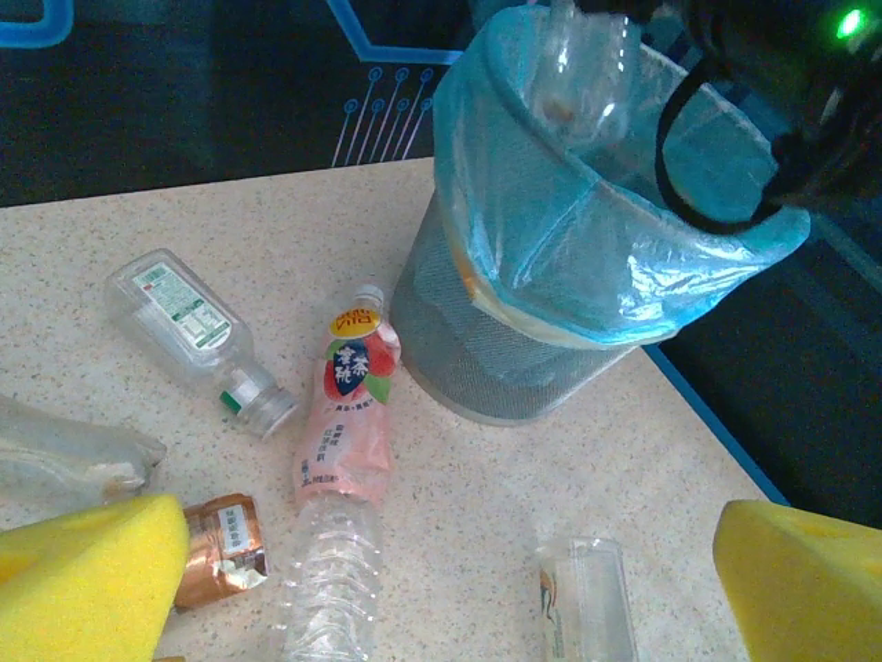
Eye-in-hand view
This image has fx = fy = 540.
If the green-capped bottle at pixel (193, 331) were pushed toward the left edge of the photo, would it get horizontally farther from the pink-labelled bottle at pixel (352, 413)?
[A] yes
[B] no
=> A
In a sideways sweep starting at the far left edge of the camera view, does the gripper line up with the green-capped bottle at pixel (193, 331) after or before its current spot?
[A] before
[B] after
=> A
